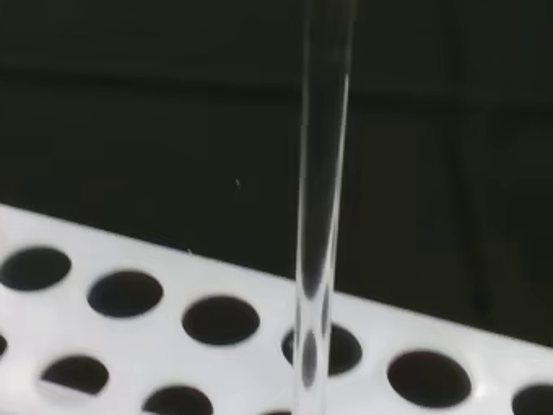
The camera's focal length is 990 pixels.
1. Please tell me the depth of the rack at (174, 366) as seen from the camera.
It's about 25.6 centimetres away.
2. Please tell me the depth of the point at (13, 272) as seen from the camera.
It's about 28.7 centimetres away.
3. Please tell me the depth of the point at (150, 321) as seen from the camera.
It's about 26.7 centimetres away.
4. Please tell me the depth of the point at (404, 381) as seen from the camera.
It's about 34.6 centimetres away.
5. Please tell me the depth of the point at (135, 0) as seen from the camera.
It's about 57.4 centimetres away.
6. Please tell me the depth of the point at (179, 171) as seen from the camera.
It's about 45.7 centimetres away.
